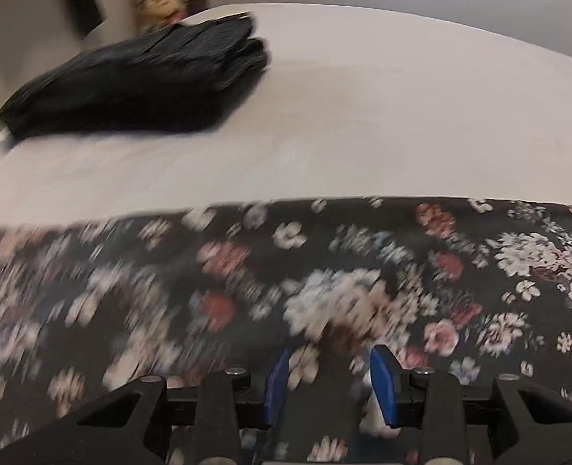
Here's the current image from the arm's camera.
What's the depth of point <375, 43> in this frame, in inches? 23.7 in.
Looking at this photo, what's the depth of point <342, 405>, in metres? 0.158 m.
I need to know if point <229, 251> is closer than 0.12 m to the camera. No.
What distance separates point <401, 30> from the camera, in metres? 0.709 m.
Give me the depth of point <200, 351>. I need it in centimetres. 16.8 cm.
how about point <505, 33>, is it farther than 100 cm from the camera Yes.
